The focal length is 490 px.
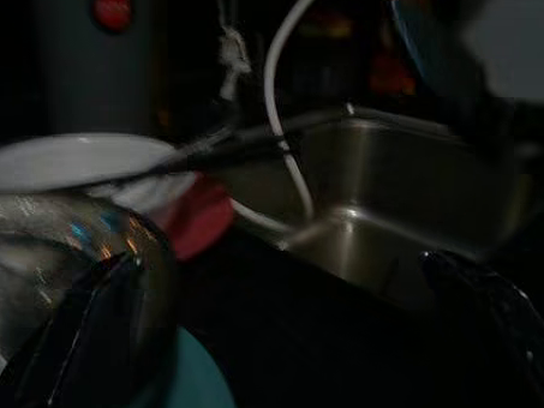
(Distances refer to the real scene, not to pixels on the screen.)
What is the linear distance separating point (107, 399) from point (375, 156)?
79.2 cm

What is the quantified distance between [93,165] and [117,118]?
11.8 cm

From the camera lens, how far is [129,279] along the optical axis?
100mm

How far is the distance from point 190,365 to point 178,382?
1.1 centimetres

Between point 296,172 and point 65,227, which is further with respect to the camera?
point 296,172

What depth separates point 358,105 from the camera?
34.70 inches

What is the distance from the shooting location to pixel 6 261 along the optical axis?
0.209 m

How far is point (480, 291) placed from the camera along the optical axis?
0.292ft

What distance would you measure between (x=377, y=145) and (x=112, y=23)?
509 millimetres

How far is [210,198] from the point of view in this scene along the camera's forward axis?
1.310 ft

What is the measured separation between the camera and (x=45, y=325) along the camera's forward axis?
80 millimetres

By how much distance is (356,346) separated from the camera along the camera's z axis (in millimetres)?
277

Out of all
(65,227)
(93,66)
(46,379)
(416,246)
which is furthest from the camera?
(416,246)

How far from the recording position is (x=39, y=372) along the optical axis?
7.1 centimetres

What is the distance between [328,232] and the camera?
845 millimetres

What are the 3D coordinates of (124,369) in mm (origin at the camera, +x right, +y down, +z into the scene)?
(-29, 32, 95)

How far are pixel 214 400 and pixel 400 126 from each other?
2.238 feet

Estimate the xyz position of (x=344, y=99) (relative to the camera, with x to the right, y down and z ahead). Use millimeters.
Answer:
(131, -192, 893)

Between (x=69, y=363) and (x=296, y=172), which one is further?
(x=296, y=172)

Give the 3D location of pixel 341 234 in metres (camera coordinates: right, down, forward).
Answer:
(0.120, 0.052, 0.855)

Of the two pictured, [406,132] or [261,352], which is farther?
[406,132]

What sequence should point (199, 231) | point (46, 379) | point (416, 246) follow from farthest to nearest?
point (416, 246) → point (199, 231) → point (46, 379)

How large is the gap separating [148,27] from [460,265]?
46.6cm
